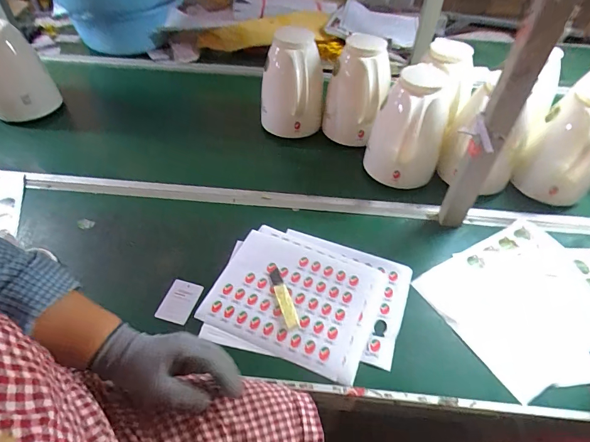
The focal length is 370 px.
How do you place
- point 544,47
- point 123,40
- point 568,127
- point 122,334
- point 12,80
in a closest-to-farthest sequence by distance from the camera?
point 122,334, point 544,47, point 568,127, point 12,80, point 123,40

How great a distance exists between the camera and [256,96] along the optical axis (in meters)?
0.816

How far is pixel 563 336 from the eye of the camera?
21.91 inches

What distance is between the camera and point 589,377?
510 mm

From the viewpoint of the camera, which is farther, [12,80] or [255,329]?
[12,80]

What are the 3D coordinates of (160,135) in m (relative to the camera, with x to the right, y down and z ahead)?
(-0.385, -0.246, 1.068)

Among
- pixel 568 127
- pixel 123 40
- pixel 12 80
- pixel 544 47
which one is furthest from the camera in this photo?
pixel 123 40

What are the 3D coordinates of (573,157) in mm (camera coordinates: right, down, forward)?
(477, -109, 638)

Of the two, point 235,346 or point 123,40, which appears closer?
point 235,346

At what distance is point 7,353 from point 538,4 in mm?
620

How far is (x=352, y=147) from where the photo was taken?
0.795m

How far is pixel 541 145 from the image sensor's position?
0.703 m

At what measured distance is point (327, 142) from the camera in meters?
0.793

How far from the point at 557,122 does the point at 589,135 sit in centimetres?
7.5

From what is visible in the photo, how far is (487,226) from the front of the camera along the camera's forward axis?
674mm

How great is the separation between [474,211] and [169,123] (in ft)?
2.703

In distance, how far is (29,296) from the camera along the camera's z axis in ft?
1.209

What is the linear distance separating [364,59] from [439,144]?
0.749 ft

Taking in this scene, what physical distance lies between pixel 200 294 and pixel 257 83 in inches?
19.15

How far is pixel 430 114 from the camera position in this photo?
65.4cm

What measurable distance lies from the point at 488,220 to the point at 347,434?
0.441m

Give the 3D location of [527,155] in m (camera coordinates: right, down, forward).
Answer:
(0.446, -0.126, 0.713)

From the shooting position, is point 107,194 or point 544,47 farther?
point 107,194
